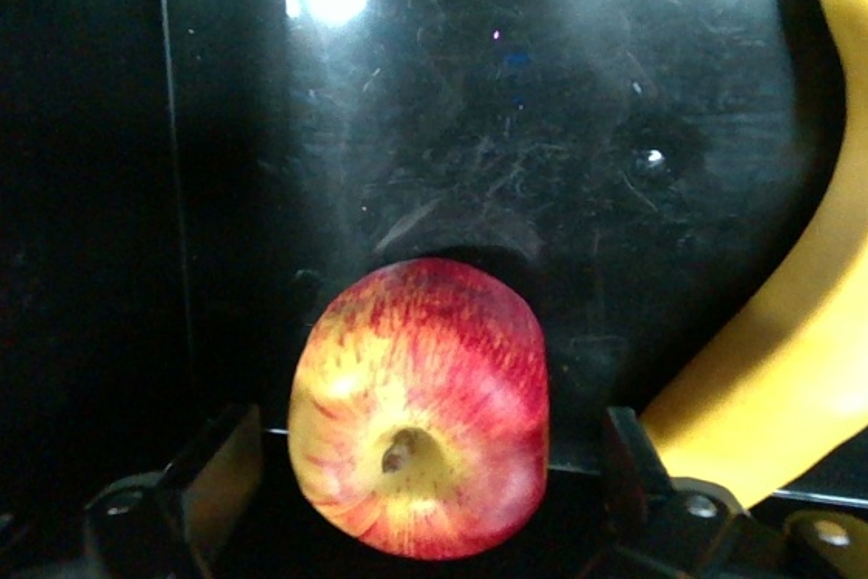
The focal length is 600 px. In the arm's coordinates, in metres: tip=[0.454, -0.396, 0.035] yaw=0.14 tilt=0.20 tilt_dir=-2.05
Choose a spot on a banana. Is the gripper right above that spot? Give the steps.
Banana: pixel (853, 317)
Spot straight below the gripper: (430, 441)
Error right in the image: about 0.106 m
Error up in the image: about 0.040 m
Image right, in the arm's axes = (cos(yaw), sin(yaw)) = (cos(0.14), sin(0.14)) = (0.990, 0.140)
Image up, in the arm's axes = (-sin(yaw), cos(yaw)) = (-0.140, 0.990)
Move = error right * image right + error up * image up = 0.106 * (0.990, 0.140) + 0.040 * (-0.140, 0.990) = (0.099, 0.054) m
Target = tip + move = (0.454, -0.396) + (0.099, 0.054) = (0.553, -0.342) m
Distance to move = sqrt(0.099^2 + 0.054^2) = 0.113 m
Lined up (within 0.02 m)? 0.113 >= 0.02, so no
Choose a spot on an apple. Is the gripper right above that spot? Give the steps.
Apple: pixel (420, 402)
Spot straight below the gripper: (430, 441)
Error right in the image: about 0.004 m
Error up in the image: about 0.029 m
Image right, in the arm's axes = (cos(yaw), sin(yaw)) = (cos(0.14), sin(0.14)) = (0.990, 0.140)
Image up, in the arm's axes = (-sin(yaw), cos(yaw)) = (-0.140, 0.990)
Move = error right * image right + error up * image up = 0.004 * (0.990, 0.140) + 0.029 * (-0.140, 0.990) = (0.000, 0.029) m
Target = tip + move = (0.454, -0.396) + (0.000, 0.029) = (0.454, -0.367) m
Distance to move = sqrt(0.000^2 + 0.029^2) = 0.029 m
Lined up (within 0.02 m)? 0.029 >= 0.02, so no
